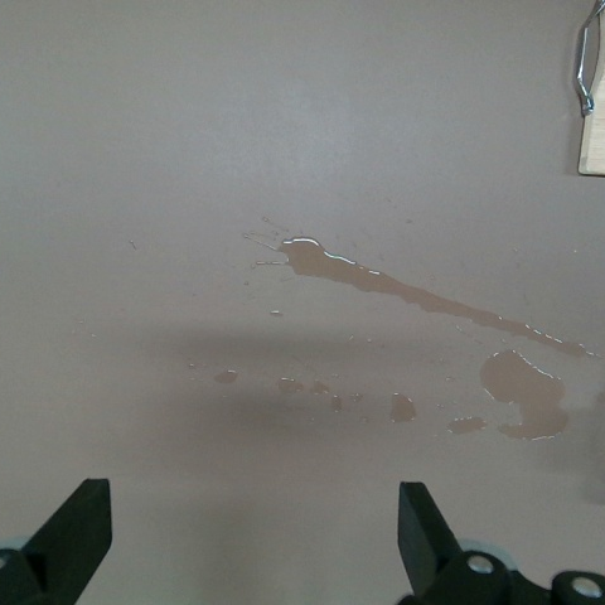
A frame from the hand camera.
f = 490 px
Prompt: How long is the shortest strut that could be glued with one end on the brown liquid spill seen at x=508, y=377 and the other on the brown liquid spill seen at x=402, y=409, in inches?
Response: 3.2

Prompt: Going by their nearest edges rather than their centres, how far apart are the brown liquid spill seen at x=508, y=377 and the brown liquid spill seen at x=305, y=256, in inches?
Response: 0.7

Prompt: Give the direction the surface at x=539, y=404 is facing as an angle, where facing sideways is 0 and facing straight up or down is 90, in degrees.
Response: 90

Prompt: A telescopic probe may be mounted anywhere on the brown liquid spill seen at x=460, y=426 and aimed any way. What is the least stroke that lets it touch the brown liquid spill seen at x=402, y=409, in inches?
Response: 1.6

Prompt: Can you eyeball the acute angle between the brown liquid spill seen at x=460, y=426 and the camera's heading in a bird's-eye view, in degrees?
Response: 81

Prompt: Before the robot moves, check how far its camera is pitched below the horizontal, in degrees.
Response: 81

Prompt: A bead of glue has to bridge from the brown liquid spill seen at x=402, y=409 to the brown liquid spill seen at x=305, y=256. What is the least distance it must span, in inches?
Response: 4.0

